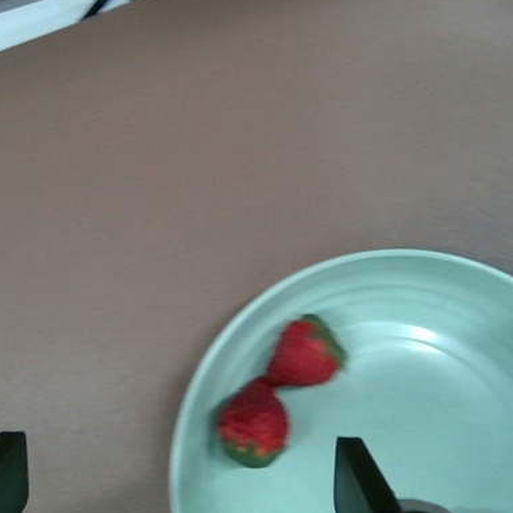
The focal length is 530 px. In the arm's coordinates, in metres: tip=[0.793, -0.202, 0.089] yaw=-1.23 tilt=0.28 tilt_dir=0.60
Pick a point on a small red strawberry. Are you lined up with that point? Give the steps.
Small red strawberry: at (254, 417)
Spot straight below the gripper: (204, 435)
Error right in the image ≈ 0.023 m
Error up in the image ≈ 0.009 m
Image right, in the arm's axes = (cos(yaw), sin(yaw)) = (cos(-1.23), sin(-1.23)) = (0.334, -0.942)
Image up, in the arm's axes = (-sin(yaw), cos(yaw)) = (0.942, 0.334)
Move = error right × image right + error up × image up = 0.023 × (0.334, -0.942) + 0.009 × (0.942, 0.334) = (0.016, -0.019) m
Target = tip + move = (0.793, -0.202) + (0.016, -0.019) = (0.809, -0.221) m
Distance to move = √(0.016² + (-0.019)²) = 0.025 m
Lined up (within 0.02 m)? 0.025 ≥ 0.02, so no
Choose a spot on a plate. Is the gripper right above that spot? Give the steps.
Plate: at (494, 413)
Spot straight below the gripper: (204, 435)
Error right in the image ≈ 0.133 m
Error up in the image ≈ 0.006 m
Image right, in the arm's axes = (cos(yaw), sin(yaw)) = (cos(-1.23), sin(-1.23)) = (0.334, -0.942)
Image up, in the arm's axes = (-sin(yaw), cos(yaw)) = (0.942, 0.334)
Move = error right × image right + error up × image up = 0.133 × (0.334, -0.942) + 0.006 × (0.942, 0.334) = (0.050, -0.123) m
Target = tip + move = (0.793, -0.202) + (0.050, -0.123) = (0.843, -0.325) m
Distance to move = √(0.050² + (-0.123)²) = 0.133 m
Lined up (within 0.02 m)? 0.133 ≥ 0.02, so no
